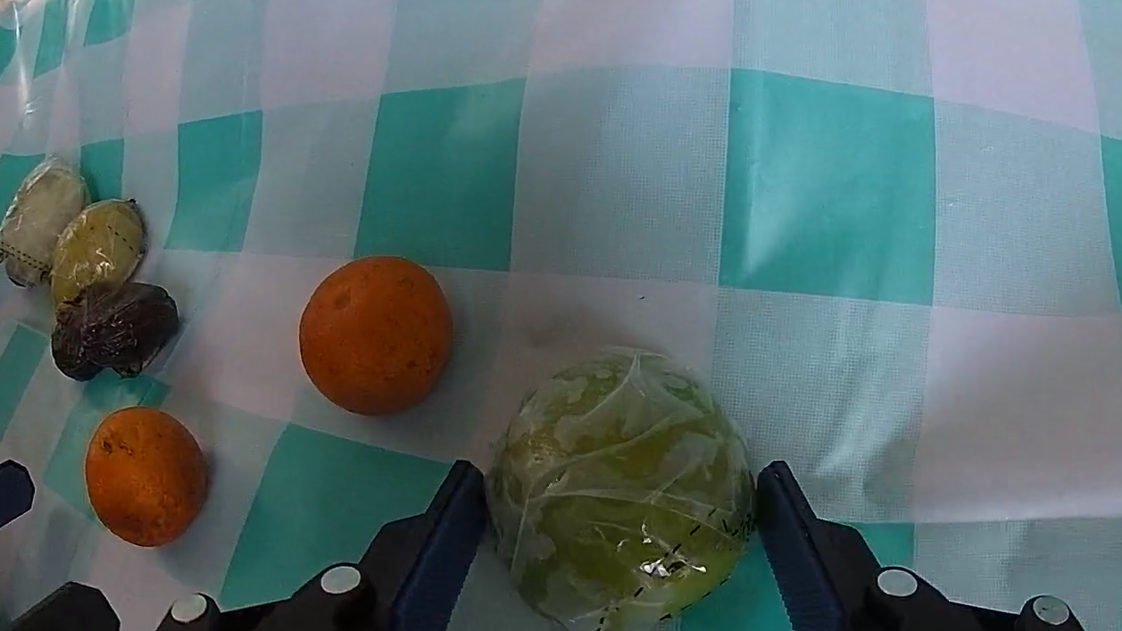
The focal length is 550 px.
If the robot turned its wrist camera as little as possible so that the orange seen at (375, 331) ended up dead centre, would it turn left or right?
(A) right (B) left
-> B
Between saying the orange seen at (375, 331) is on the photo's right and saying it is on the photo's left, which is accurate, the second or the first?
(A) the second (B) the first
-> A
